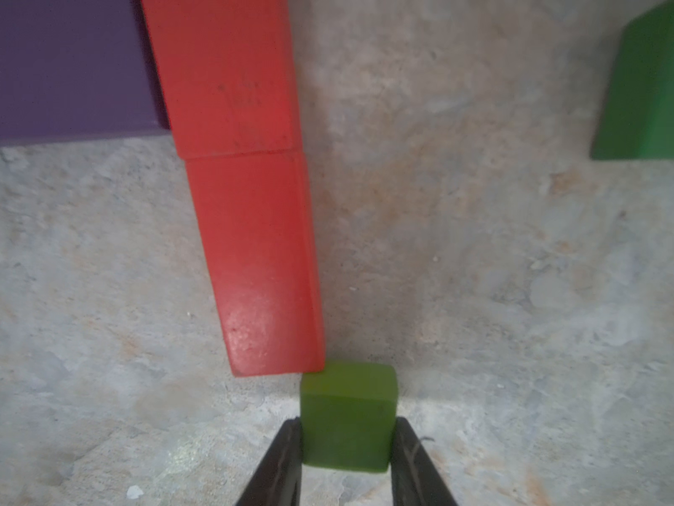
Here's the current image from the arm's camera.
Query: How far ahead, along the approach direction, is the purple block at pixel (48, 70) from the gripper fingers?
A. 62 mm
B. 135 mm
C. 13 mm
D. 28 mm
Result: C.
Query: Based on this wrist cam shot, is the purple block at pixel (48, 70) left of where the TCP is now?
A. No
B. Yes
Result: B.
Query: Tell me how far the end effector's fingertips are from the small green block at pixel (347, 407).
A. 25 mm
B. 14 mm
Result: B.
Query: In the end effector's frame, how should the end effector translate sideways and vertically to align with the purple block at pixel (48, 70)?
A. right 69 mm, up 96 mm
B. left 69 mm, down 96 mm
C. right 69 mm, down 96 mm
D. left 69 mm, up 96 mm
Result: D.
